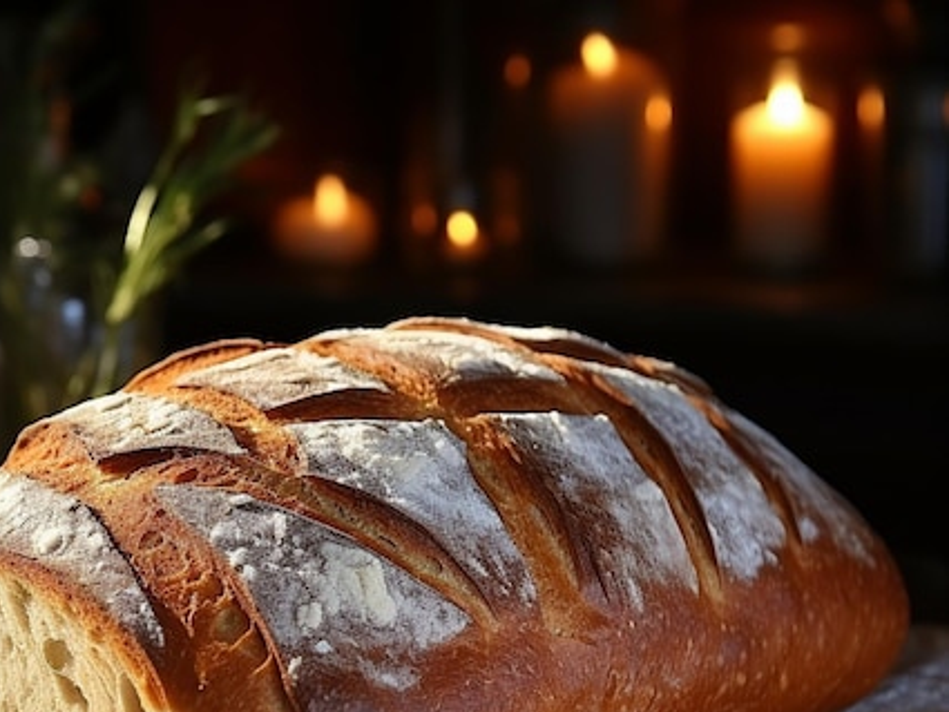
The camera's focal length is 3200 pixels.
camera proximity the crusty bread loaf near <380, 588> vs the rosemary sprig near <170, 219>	the crusty bread loaf
